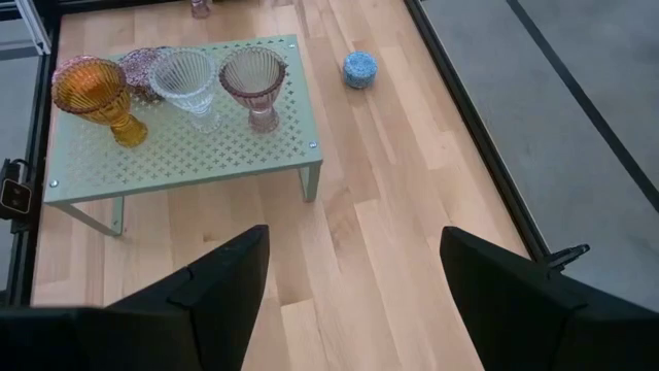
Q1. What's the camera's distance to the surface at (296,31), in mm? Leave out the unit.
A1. 683

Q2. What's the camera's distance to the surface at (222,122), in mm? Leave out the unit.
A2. 422

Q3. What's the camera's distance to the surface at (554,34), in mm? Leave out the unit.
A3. 1936

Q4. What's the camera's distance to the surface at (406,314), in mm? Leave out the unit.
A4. 463

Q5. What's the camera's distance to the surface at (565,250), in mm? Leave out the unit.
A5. 485

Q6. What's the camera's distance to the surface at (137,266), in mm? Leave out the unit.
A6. 475

